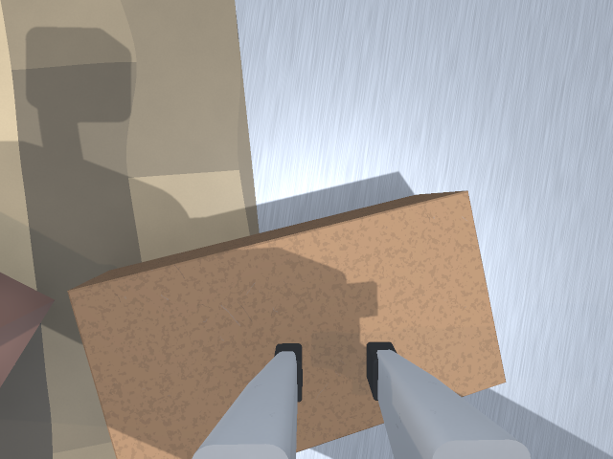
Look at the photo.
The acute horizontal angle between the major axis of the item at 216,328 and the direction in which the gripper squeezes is 12 deg.
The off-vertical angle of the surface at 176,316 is 90 deg.
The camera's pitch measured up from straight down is 10 deg.
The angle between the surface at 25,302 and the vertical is 0 deg.
